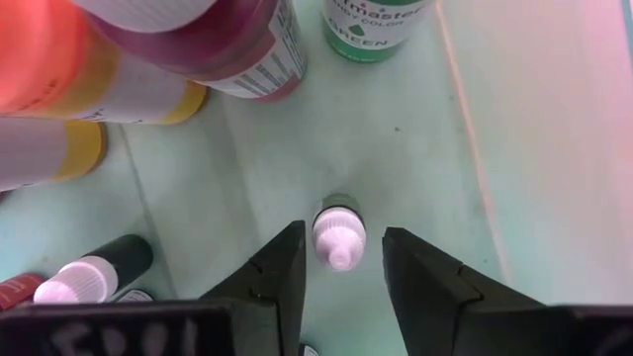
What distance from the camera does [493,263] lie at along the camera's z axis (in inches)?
5.41

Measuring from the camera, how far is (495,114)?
0.13m

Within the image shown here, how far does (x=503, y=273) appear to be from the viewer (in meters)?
0.14

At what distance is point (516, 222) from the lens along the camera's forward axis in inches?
5.30

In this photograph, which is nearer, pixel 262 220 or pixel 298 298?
pixel 298 298

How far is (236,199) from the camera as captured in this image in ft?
0.45

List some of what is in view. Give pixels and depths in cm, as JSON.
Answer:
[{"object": "small white-capped bottle", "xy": [337, 235], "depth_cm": 9.5}]

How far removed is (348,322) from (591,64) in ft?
0.48

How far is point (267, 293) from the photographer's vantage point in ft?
0.20

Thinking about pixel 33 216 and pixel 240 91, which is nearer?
pixel 240 91

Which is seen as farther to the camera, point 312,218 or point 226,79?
point 312,218

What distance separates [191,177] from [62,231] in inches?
2.53

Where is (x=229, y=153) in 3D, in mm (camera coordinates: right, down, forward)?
(-37, -11, 134)

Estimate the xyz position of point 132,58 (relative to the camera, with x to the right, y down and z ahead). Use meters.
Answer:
(-0.045, -0.030, 0.077)

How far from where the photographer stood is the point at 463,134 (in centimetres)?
13.0

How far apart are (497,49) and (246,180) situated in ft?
0.38

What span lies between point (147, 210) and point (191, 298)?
4.5cm

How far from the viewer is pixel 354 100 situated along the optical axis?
0.13 meters
